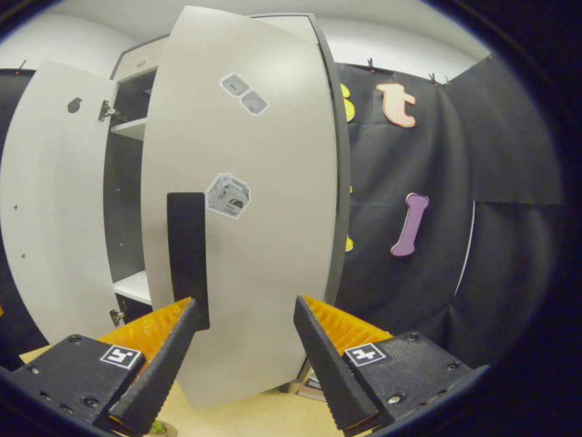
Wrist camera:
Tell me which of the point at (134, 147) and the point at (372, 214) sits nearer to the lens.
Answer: The nearer one is the point at (134, 147).
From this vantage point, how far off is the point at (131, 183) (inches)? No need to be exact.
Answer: About 17 in from the camera.
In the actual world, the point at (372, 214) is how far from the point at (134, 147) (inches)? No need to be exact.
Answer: Around 35 in, point to point.
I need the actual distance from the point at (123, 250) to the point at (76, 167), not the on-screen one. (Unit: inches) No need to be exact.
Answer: About 11 in, straight-line.
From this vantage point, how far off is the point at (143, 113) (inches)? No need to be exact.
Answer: Maybe 17 in.
